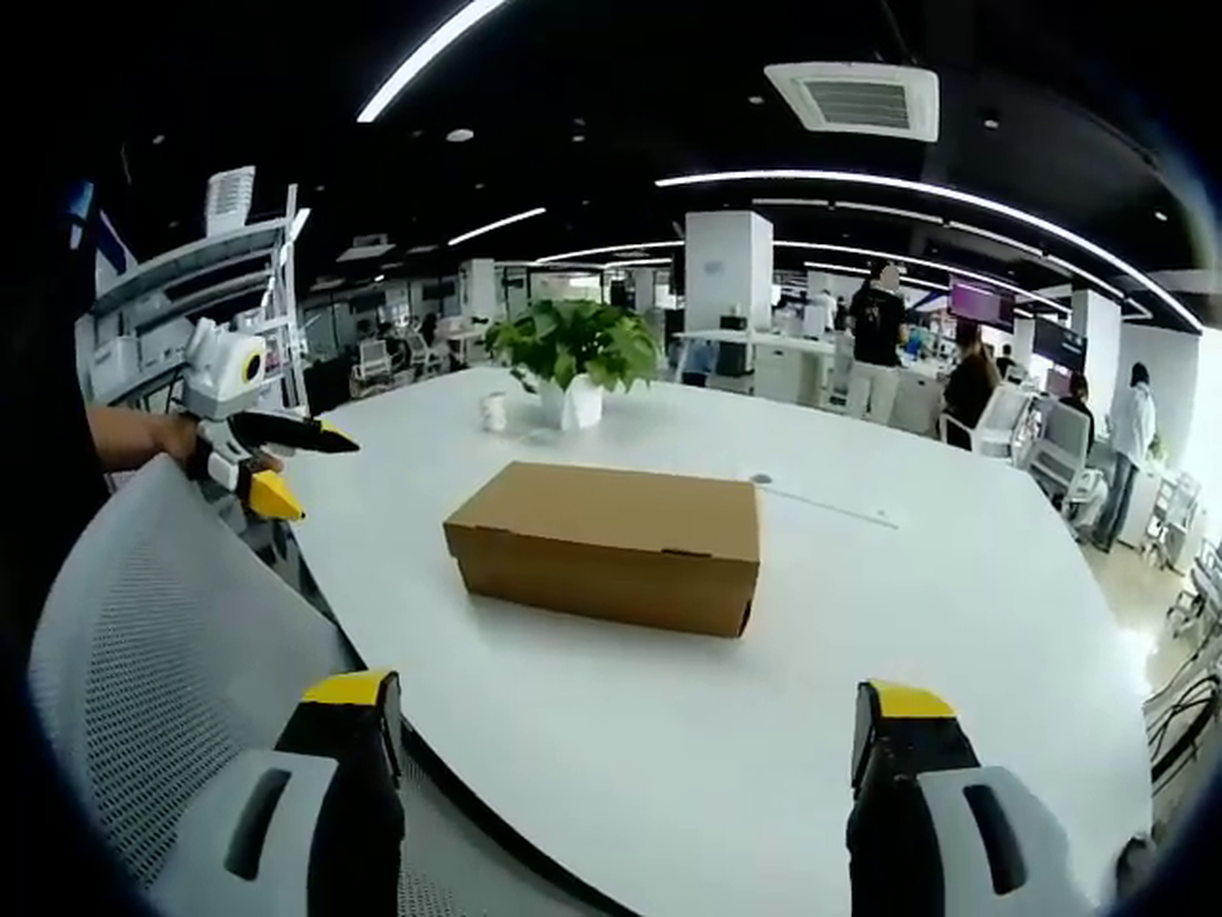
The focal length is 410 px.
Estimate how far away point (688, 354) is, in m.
4.168
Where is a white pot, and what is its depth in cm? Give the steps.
Pixel: (575, 409)
Edges: (544, 408), (602, 397)
Apparent size = √((602 - 544)² + (408 - 397)²) = 59 px
Physical size ≈ 13.6 cm
Depth = focal length · physical size / apparent size = 410 · 13.6 / 59 = 94.5 cm
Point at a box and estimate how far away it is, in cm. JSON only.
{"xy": [596, 543], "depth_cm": 33.7}
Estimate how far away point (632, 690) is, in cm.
30.2
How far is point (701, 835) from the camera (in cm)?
18.5
